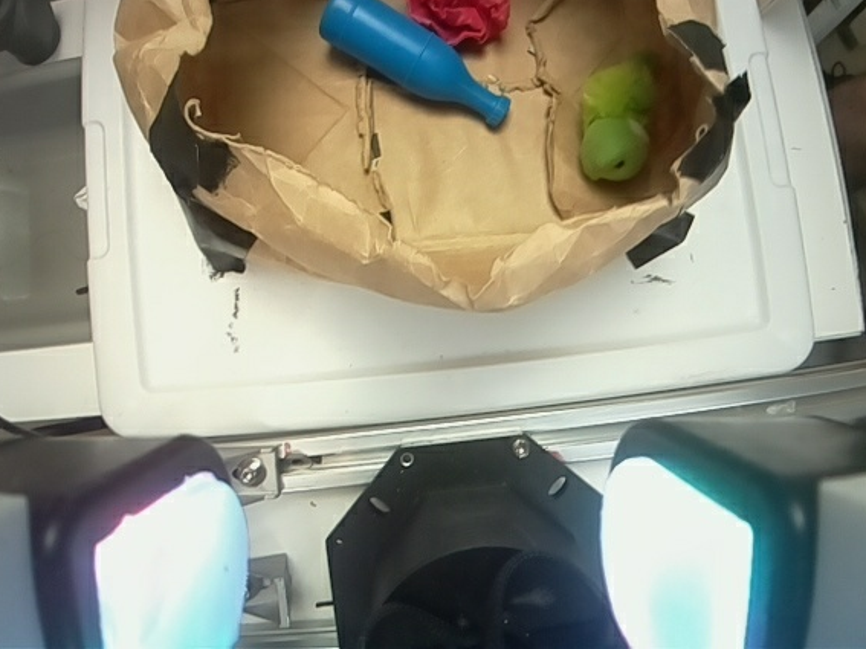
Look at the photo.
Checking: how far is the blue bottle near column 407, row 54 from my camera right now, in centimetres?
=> 26.6 cm
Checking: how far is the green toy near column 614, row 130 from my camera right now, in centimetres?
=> 25.5 cm
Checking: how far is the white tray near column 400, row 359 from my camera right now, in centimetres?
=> 27.9 cm
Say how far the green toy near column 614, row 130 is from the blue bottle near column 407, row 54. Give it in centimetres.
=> 11.6 cm
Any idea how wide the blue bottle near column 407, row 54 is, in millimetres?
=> 32 mm
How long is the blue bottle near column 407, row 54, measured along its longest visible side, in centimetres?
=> 11.4 cm
